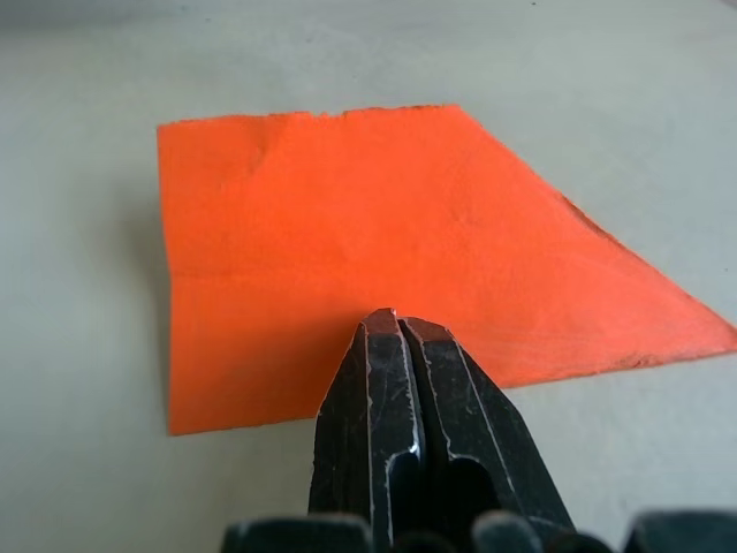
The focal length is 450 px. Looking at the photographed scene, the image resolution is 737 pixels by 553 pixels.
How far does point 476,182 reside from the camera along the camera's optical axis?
0.128 m

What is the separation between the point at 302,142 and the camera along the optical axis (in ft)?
0.412

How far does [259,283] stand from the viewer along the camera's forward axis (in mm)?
107

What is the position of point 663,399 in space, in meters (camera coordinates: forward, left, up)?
(0.114, -0.075, -0.032)

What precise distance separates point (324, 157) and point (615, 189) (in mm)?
105

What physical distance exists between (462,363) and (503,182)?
0.074 m

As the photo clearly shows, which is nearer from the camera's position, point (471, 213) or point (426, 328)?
point (426, 328)

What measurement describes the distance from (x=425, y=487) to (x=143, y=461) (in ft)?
0.219

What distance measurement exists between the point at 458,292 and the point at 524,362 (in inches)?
0.90

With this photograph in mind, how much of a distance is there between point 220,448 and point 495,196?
3.72 inches

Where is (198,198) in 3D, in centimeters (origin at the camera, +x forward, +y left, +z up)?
(11.3, 4.3, 1.9)

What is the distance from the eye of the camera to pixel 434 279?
0.376 ft

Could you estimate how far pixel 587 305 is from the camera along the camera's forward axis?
11.0cm

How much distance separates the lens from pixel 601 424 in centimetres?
10.9

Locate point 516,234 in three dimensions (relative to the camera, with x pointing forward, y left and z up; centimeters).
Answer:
(12.0, -3.9, 1.0)

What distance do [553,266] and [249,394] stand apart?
0.080m

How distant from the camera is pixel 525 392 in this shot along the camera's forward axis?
10.5 centimetres

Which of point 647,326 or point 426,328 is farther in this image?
point 647,326

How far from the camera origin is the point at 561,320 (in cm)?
10.9

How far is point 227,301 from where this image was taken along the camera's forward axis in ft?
0.339
